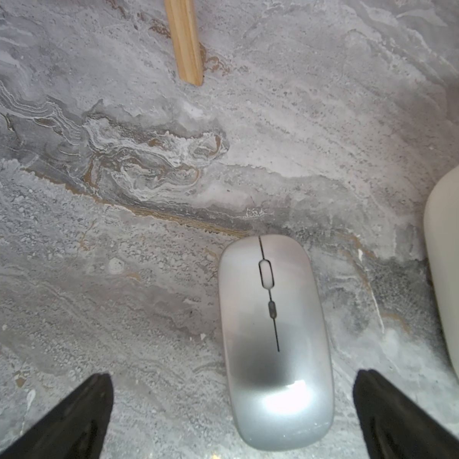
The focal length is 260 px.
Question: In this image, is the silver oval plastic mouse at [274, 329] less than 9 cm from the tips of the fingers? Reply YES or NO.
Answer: YES

